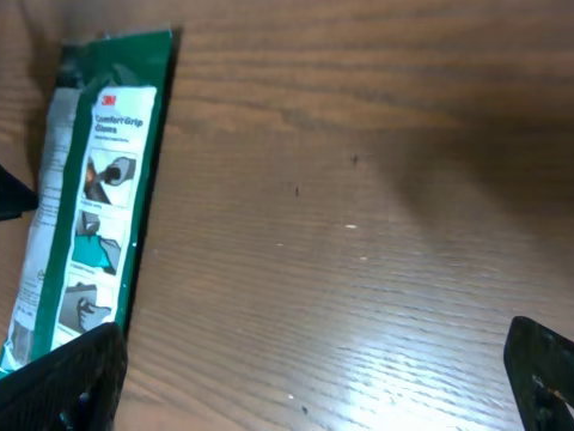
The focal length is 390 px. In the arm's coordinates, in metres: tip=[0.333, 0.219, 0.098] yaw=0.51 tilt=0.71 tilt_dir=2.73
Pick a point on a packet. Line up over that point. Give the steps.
Packet: at (103, 119)
Spot straight below the gripper: (409, 310)
Offset right in the picture ≈ -0.220 m
Offset up in the picture ≈ 0.127 m
Picture right, in the arm's axes = (cos(yaw), sin(yaw)) = (cos(0.51), sin(0.51)) = (0.873, 0.488)
Picture up, in the arm's axes = (-sin(yaw), cos(yaw)) = (-0.488, 0.873)
Move = offset right × picture right + offset up × picture up = -0.220 × (0.873, 0.488) + 0.127 × (-0.488, 0.873) = (-0.254, 0.004) m
New position = tip + move = (0.333, 0.219) + (-0.254, 0.004) = (0.079, 0.223) m
Distance to move = √((-0.254)² + 0.004²) = 0.254 m
Lined up already (within 0.02 m)? 0.254 ≥ 0.02, so no
